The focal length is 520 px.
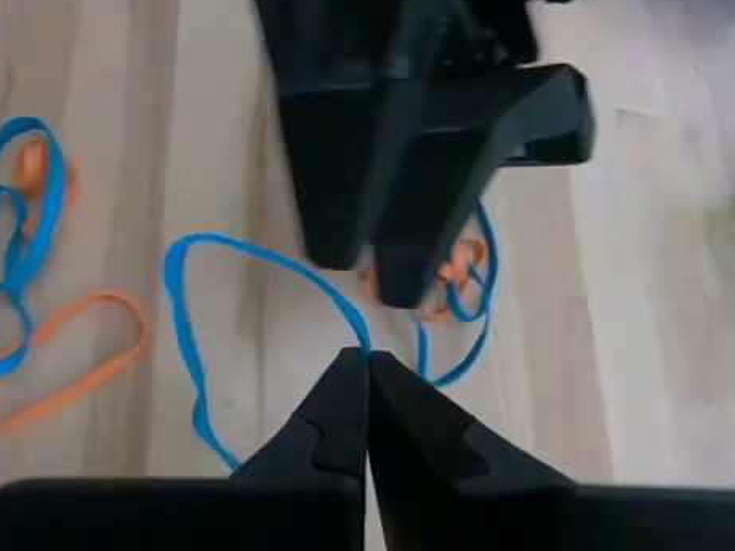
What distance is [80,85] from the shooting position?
0.752ft

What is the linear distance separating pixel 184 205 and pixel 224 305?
0.050 m

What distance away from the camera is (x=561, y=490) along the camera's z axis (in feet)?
0.128

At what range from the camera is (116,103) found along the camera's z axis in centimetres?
23.4

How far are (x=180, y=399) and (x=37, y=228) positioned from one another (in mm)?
89

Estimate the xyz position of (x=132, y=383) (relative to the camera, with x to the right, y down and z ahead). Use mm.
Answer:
(-97, 45, 206)

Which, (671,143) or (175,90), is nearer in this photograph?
(175,90)

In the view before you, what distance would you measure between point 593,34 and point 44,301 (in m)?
0.381

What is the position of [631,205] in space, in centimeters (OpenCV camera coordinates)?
(16.6, -4.4, 34.4)

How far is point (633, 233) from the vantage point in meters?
0.338

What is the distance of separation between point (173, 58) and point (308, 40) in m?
0.178

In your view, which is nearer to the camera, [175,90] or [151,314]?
[151,314]

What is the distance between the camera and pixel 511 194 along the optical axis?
0.309 meters

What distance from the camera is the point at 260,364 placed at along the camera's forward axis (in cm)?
22.9

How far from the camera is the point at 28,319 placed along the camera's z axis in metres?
0.193

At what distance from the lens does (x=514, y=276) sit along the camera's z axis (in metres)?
0.295

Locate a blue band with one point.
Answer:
[191, 335]

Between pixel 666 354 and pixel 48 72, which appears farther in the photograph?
pixel 666 354
